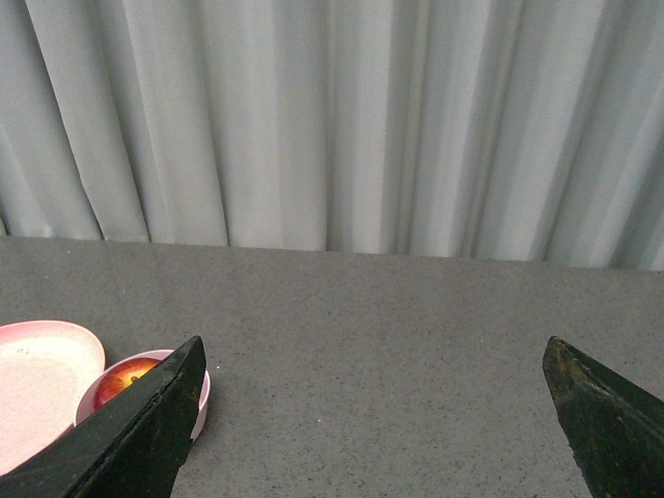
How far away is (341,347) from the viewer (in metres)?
0.517

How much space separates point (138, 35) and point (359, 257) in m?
0.457

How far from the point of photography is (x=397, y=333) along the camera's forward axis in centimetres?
53.9

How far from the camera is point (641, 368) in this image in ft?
1.606

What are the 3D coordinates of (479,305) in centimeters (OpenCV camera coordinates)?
(21.2, 7.4, 59.3)

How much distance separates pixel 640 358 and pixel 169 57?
0.727 metres

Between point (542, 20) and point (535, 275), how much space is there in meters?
0.373

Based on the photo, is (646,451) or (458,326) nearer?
(646,451)

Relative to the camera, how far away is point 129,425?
0.069 meters

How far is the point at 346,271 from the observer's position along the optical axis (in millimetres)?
672

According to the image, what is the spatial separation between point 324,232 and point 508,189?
0.318 m

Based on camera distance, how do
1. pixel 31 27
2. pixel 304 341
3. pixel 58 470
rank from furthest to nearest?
pixel 31 27 → pixel 304 341 → pixel 58 470

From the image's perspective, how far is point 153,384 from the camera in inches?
3.12

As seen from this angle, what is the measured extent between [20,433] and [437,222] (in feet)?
2.048

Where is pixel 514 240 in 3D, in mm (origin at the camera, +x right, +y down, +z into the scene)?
(315, -24, 714)

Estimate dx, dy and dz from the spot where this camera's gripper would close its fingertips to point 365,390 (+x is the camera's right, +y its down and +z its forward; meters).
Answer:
(0.029, 0.129, 0.356)

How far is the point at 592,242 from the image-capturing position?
0.686 m

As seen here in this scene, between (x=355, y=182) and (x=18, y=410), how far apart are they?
529 mm

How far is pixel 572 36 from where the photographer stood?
545mm

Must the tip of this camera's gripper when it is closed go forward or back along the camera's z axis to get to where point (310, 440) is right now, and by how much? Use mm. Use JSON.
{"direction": "forward", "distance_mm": 302}

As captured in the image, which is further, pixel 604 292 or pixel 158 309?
pixel 604 292

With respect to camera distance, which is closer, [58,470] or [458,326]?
[58,470]

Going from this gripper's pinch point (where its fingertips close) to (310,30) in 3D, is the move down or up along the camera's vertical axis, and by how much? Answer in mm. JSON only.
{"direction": "up", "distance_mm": 326}

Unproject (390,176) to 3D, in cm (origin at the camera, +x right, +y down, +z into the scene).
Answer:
(9.4, -12.5, 67.1)

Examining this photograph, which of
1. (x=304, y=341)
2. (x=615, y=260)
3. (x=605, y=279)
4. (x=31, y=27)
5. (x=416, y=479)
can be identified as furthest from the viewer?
(x=615, y=260)

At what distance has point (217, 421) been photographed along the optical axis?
421 mm

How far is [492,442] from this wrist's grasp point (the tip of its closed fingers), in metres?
0.374
